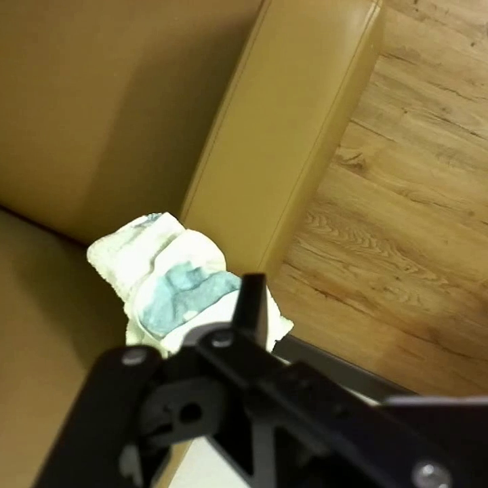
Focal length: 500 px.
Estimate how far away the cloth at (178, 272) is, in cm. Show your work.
Real size: about 10.7 cm
Opposite edges: (124, 302), (219, 250)
Size in the image = sqrt((219 - 124)^2 + (302 - 250)^2) = 108 px
Depth = focal length * real size / size in the image = 500 * 10.7 / 108 = 49.5 cm
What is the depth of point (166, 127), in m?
0.71
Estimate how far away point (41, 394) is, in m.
0.62
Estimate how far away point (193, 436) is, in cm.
11.5
